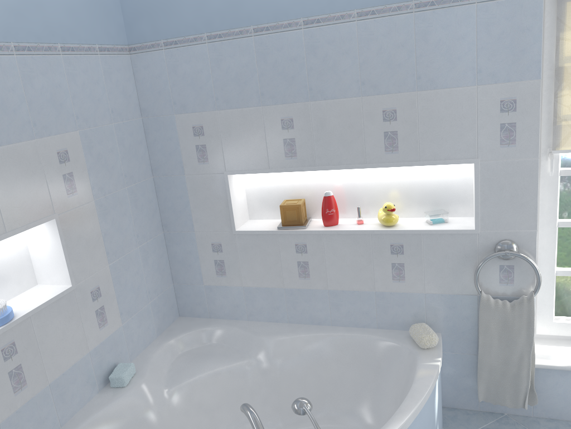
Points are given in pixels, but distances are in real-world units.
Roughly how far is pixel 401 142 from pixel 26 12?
1.70 m

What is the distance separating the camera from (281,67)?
2.40 metres

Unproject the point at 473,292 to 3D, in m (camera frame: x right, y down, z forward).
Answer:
(0.92, 0.38, 2.43)

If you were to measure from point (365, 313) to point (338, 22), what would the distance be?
1.47m

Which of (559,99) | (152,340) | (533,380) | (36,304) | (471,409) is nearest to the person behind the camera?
(36,304)

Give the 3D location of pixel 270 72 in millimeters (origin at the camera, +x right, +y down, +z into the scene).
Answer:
(-75, -697, 2428)

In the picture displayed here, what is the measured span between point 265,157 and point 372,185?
23.2 inches

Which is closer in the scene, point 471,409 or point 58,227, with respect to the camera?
point 58,227

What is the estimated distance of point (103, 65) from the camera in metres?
2.45

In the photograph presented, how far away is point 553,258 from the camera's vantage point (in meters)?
2.44

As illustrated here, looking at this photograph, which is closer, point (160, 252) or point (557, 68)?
point (557, 68)

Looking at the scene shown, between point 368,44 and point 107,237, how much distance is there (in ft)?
5.09

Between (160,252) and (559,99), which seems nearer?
(559,99)

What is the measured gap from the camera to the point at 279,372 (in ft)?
8.59

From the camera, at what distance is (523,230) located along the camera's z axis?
227cm

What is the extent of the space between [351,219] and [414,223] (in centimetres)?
35

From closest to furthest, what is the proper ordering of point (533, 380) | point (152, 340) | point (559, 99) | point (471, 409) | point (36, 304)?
point (36, 304)
point (559, 99)
point (533, 380)
point (471, 409)
point (152, 340)

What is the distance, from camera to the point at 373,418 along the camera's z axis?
2516 mm

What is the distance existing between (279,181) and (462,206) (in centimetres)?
99

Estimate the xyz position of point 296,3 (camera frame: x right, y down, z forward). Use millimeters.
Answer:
(50, -977, 2294)

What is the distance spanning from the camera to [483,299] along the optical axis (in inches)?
92.7

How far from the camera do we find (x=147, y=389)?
242 cm

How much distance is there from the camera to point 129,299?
2.61 meters
